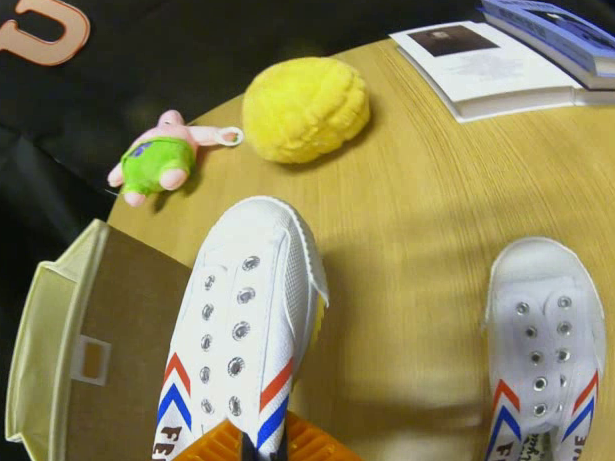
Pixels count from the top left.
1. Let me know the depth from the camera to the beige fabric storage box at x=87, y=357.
approx. 18.5cm
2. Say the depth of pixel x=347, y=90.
approx. 32.5cm
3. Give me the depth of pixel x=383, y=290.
approx. 27.0cm
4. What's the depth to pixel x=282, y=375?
approx. 11.6cm
